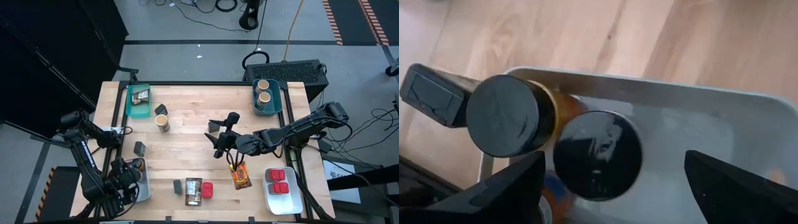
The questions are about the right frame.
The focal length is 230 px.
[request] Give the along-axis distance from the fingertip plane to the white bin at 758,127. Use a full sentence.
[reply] For the fingertips to be even with the white bin at 758,127, the arm must advance 8.5 cm.
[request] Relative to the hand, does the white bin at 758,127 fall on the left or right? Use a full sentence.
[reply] Compared with the jaws, the white bin at 758,127 is off to the right.
